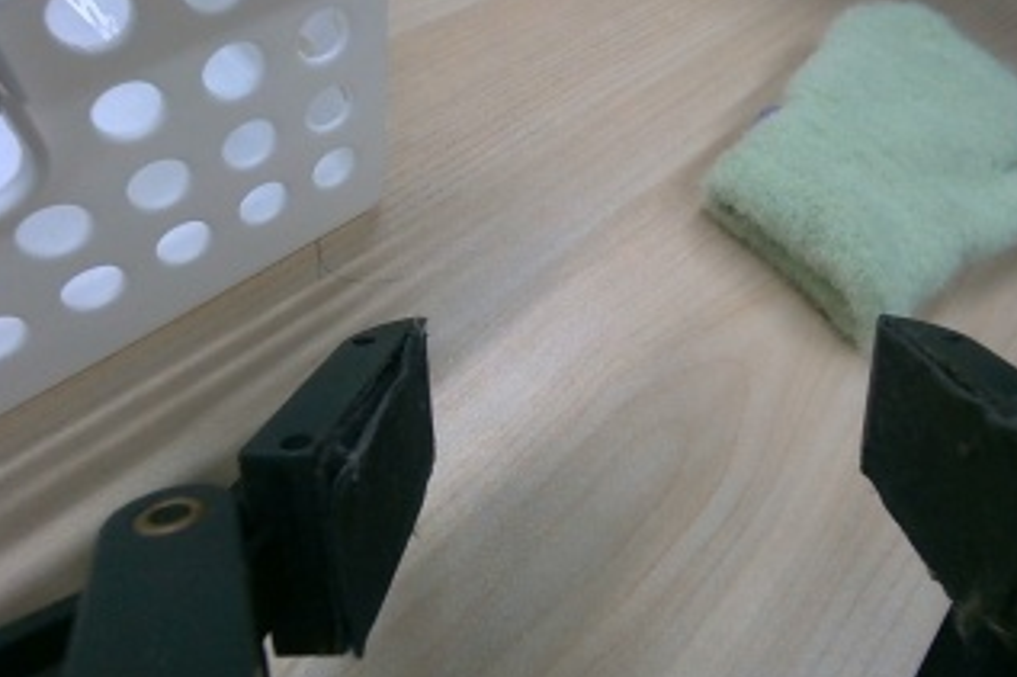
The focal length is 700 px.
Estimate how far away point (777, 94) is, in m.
0.214
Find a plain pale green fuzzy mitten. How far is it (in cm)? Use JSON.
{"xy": [877, 187], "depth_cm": 16.6}
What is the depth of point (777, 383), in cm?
15.6
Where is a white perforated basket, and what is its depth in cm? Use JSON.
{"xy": [174, 158], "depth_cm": 10.3}
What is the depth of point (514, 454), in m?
0.134
